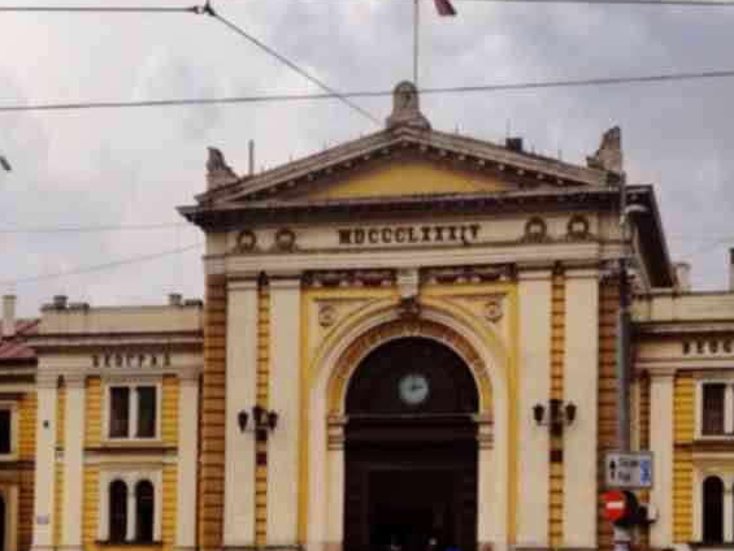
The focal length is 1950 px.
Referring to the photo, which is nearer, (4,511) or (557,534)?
(557,534)

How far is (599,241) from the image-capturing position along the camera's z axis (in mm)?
59889

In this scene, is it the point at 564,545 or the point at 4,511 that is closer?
the point at 564,545

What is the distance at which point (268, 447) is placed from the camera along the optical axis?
204ft

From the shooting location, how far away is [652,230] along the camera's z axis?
220 ft

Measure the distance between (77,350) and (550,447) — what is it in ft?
57.3

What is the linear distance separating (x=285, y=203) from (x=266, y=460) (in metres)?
8.23

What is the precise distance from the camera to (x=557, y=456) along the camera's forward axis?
59535 mm

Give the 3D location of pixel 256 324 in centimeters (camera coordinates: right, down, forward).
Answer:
(-355, 157, 6281)

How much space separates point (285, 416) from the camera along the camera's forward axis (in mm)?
62106

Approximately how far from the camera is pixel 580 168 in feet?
196

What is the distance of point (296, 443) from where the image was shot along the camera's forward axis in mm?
61978

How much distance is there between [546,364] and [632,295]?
4.66 metres

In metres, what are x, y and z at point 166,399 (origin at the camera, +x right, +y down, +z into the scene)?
(-6.79, 4.22, 66.34)

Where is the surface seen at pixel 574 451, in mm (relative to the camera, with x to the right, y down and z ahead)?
(6370, 5395, 59461)

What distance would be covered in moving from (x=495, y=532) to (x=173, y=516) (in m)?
11.8

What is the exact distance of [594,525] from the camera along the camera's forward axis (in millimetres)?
58855

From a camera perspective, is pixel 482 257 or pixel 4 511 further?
pixel 4 511

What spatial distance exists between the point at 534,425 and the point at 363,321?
6509 millimetres

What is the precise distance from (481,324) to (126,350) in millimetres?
13103

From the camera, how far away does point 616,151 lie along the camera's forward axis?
6038 cm
